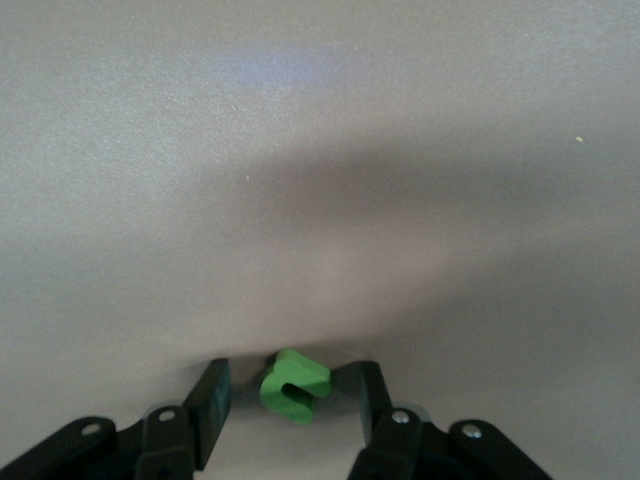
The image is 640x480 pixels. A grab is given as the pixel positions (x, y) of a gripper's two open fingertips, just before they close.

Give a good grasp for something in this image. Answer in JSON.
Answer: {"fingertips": [[241, 355], [344, 410]]}

